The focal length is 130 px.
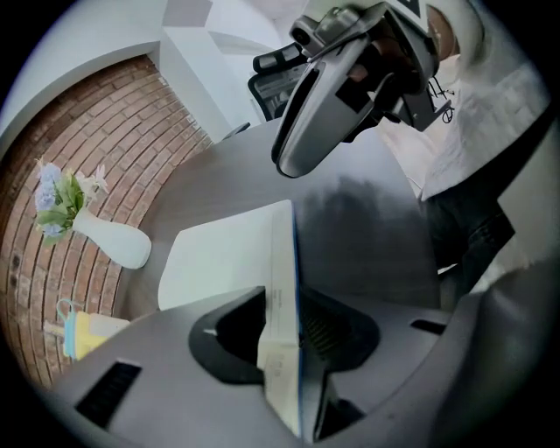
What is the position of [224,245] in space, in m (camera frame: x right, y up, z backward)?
(-0.074, -0.029, -0.165)

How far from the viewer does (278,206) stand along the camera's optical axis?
16.6cm

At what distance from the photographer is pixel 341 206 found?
136mm

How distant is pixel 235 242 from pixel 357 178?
0.172 metres

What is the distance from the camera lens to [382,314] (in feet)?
0.248

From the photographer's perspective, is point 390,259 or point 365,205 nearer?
point 390,259

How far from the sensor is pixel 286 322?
10.1cm

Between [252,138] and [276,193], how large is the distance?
0.256 m

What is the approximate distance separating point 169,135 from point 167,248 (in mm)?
665

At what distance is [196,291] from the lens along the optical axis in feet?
0.481

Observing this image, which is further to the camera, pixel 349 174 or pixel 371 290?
pixel 349 174

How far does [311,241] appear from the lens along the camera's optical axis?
0.129 meters

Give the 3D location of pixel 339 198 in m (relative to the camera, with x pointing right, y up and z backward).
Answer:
(0.067, 0.029, -0.142)

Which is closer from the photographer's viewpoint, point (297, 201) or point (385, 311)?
point (385, 311)

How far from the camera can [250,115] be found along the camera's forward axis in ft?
2.756

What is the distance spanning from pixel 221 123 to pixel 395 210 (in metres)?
0.931

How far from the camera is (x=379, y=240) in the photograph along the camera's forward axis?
10.5cm
